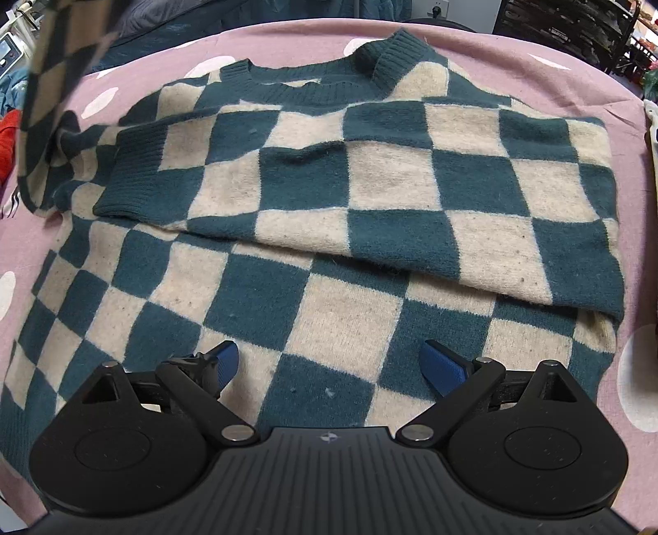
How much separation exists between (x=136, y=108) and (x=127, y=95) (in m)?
0.091

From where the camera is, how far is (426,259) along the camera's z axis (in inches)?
5.64

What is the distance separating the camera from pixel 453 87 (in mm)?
186

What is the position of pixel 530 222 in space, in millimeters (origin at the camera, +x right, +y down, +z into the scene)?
(110, -25, 142)

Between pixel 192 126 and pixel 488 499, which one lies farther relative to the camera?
pixel 192 126

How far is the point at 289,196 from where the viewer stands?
0.572 ft

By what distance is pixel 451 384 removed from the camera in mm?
92

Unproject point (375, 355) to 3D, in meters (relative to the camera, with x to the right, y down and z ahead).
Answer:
(0.021, 0.041, 0.140)

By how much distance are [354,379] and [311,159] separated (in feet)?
0.412

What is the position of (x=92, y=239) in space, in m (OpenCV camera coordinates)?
(-0.192, -0.024, 0.193)

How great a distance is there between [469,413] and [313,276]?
109 millimetres

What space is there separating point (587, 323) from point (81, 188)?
1.326ft

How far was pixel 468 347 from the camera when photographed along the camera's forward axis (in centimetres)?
13.3

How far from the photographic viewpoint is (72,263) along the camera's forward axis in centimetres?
19.2

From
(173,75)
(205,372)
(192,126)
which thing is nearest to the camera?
(205,372)

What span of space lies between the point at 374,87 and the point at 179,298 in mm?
210

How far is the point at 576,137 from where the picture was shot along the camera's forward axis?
14.5cm

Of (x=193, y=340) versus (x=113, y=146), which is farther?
(x=113, y=146)

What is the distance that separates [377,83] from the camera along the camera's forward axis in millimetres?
212

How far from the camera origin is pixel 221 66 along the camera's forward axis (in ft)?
0.941

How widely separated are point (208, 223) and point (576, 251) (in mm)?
214

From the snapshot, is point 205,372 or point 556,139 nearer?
point 205,372

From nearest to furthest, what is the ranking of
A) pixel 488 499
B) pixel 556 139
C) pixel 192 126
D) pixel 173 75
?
pixel 488 499, pixel 556 139, pixel 192 126, pixel 173 75
